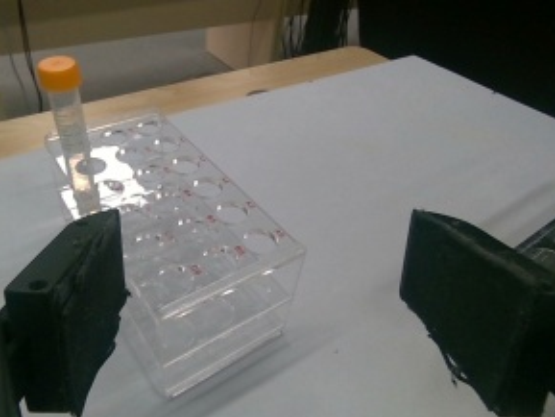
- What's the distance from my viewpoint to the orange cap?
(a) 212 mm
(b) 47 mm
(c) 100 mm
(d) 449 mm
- a
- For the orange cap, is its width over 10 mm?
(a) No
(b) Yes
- b
